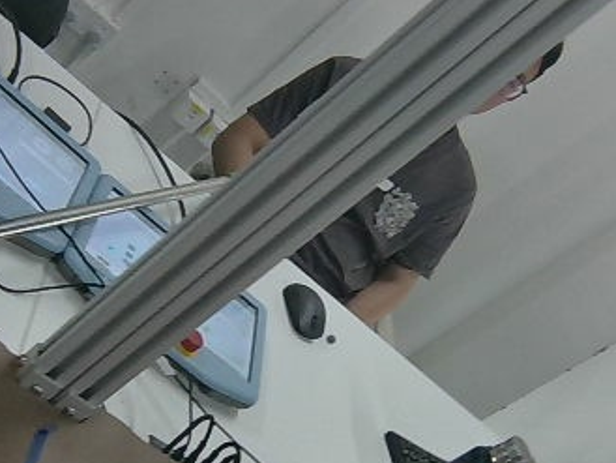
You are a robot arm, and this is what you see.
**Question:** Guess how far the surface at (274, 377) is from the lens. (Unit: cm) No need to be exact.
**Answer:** The z-distance from the camera to the surface at (274, 377) is 119cm.

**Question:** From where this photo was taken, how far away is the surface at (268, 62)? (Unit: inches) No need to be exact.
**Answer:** Relative to the camera, the surface at (268, 62) sits at a depth of 103in.

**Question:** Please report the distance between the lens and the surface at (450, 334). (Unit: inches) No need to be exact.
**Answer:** The distance from the camera to the surface at (450, 334) is 109in.

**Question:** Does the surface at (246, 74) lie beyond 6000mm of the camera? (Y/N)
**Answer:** N

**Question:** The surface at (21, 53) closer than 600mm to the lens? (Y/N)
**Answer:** N

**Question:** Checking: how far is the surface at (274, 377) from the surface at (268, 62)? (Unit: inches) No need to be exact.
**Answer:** As the crow flies, the surface at (274, 377) to the surface at (268, 62) is 62in.

